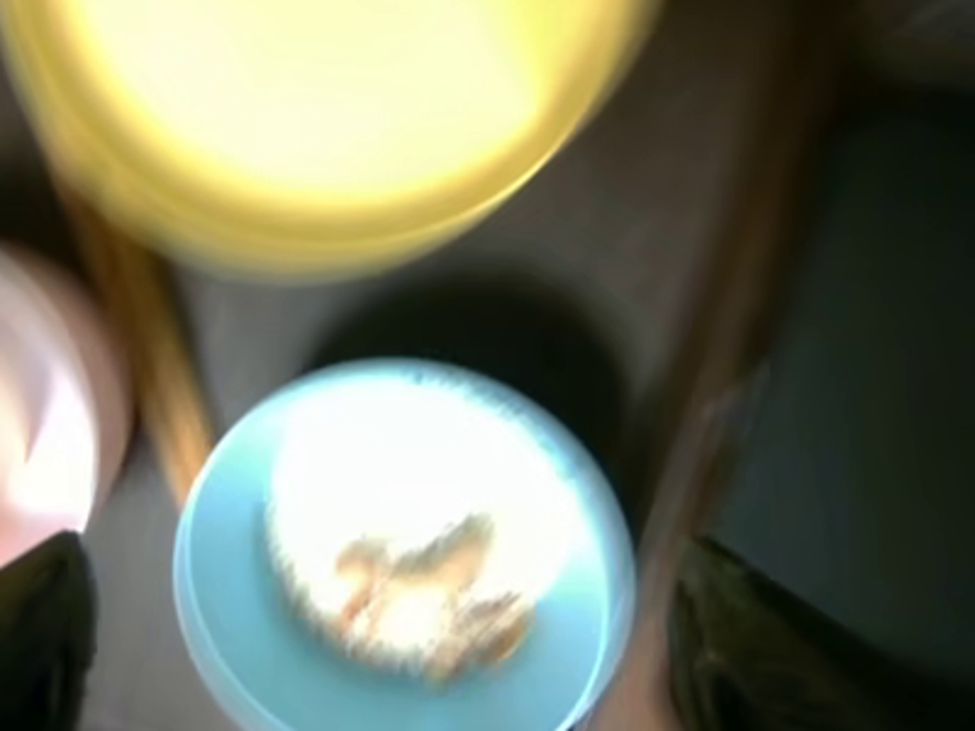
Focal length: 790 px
end effector lateral offset to the yellow plate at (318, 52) ... 1.8 centimetres to the left
end effector lateral offset to the light blue bowl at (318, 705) ... 1.8 centimetres to the left
Tool tip up/down in camera frame to the yellow plate ... up
